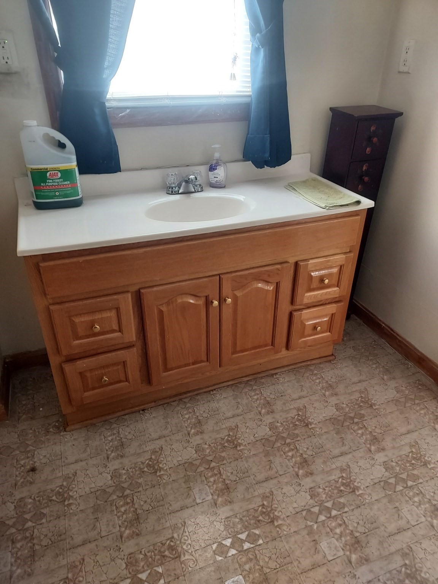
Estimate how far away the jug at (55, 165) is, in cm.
138.4
